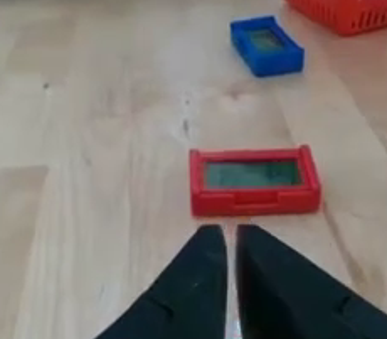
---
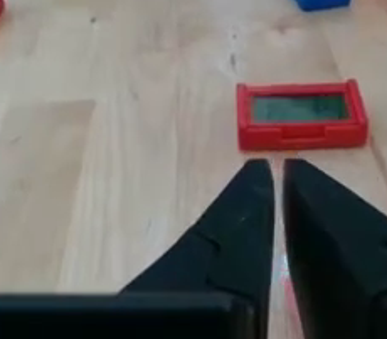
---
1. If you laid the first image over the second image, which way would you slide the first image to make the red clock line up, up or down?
up
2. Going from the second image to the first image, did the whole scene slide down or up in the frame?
down
